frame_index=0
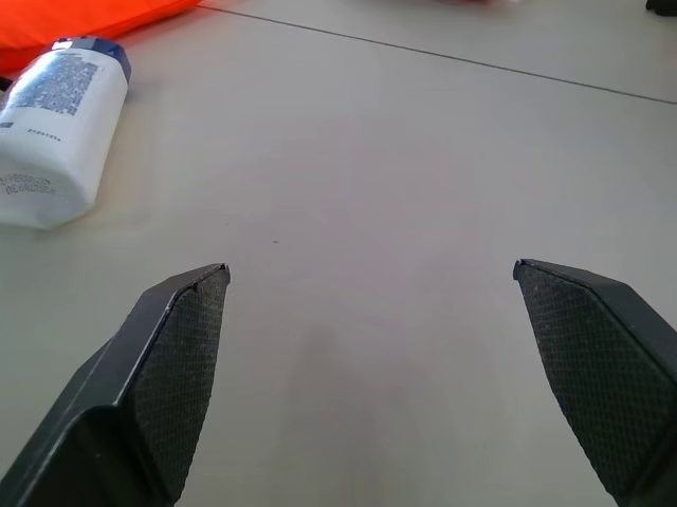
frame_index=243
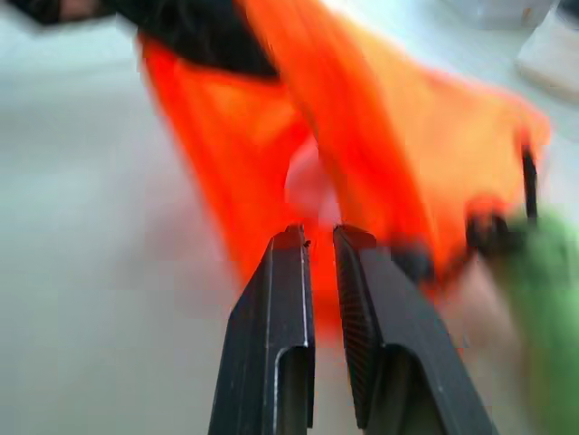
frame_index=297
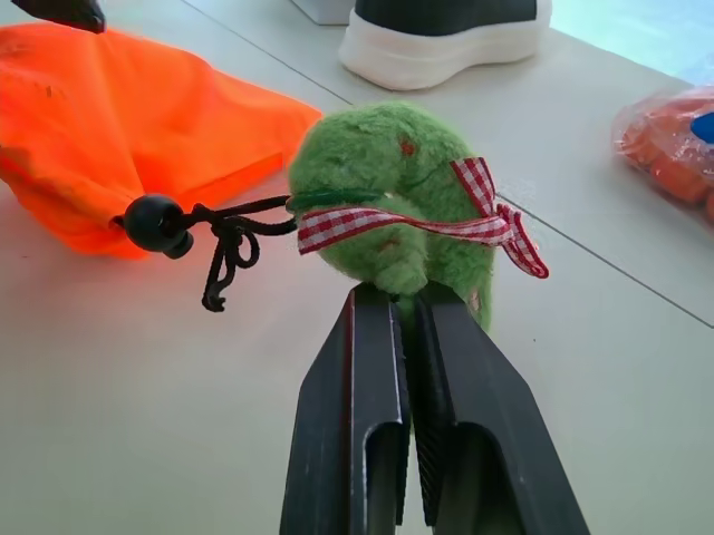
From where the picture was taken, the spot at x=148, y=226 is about 0.128 meters away.
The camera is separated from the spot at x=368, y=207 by 0.092 meters.
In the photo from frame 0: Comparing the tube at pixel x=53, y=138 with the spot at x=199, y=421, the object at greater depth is the tube at pixel x=53, y=138.
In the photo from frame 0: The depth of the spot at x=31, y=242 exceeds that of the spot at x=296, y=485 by 0.071 meters.
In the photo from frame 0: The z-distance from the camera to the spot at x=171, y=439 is 0.065 meters.
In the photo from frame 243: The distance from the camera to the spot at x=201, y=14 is 0.124 meters.
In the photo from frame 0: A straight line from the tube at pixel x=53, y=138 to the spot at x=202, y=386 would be 0.133 meters long.
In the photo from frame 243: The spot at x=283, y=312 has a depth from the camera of 0.062 meters.
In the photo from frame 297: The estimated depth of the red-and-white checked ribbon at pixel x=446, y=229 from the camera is 0.094 meters.
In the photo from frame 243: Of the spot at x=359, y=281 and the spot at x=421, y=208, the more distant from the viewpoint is the spot at x=421, y=208.
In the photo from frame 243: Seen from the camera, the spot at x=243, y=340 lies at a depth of 0.061 meters.
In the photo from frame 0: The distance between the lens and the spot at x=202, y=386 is 0.080 meters.
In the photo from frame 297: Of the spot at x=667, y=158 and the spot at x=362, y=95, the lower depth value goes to the spot at x=667, y=158.
